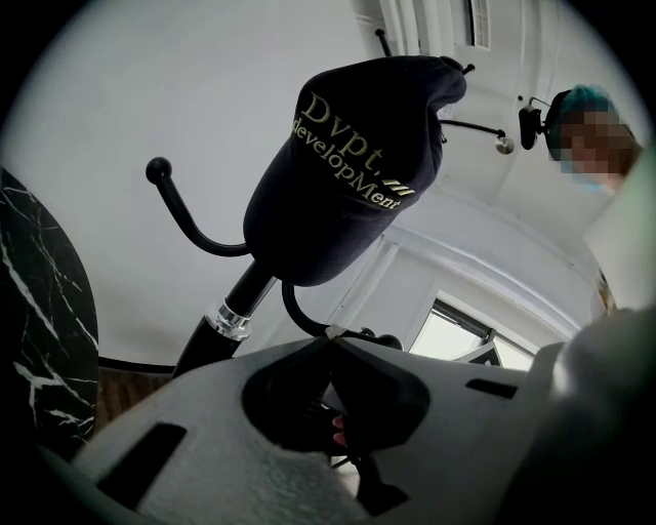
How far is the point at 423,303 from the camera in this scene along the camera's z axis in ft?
4.693

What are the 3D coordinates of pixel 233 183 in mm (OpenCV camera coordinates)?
(-418, -344, 573)

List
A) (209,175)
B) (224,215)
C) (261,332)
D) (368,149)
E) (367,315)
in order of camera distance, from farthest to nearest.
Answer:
1. (367,315)
2. (261,332)
3. (224,215)
4. (209,175)
5. (368,149)

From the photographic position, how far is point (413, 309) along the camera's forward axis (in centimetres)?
142.2

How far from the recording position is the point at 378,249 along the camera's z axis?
5.425 feet

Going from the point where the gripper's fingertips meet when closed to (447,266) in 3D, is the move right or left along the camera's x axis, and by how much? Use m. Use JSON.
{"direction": "right", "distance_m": 1.199}

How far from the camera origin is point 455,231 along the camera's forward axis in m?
1.495

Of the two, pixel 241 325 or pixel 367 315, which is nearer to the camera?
pixel 241 325

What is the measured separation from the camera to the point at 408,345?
131.0cm

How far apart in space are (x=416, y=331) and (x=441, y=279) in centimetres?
63.6

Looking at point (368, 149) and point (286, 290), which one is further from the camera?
point (286, 290)

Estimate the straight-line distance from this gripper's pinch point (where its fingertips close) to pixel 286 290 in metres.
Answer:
0.058

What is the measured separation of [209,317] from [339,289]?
1443 millimetres

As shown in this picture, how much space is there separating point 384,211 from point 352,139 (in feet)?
0.160

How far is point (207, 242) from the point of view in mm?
112

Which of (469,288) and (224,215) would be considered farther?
(469,288)

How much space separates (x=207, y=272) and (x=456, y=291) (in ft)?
7.137

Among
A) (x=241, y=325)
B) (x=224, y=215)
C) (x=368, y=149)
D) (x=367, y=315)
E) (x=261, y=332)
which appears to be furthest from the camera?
(x=367, y=315)

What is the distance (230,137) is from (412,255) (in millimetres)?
1812

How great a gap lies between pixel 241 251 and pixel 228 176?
0.642m

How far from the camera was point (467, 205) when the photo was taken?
1.606m

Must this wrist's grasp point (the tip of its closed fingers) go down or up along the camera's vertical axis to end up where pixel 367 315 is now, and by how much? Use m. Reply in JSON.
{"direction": "down", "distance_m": 0.475}

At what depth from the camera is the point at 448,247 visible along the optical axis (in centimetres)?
121.6

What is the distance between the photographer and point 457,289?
1.417m

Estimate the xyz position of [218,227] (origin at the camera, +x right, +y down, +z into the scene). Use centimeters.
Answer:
(-50.3, -15.8, 61.4)

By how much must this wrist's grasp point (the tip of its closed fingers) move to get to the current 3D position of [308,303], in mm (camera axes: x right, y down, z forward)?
(-213, 361, 1391)

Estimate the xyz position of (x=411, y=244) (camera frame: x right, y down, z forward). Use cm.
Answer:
(85.7, -17.5, 148.6)
